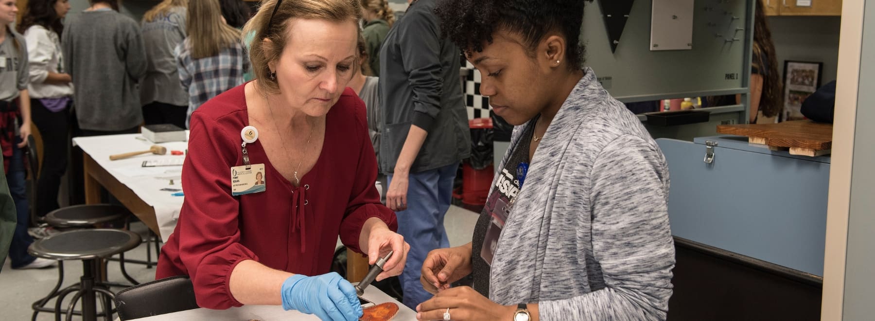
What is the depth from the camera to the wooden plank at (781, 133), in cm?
205.9
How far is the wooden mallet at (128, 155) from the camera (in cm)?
363.1
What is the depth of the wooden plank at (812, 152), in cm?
191.4
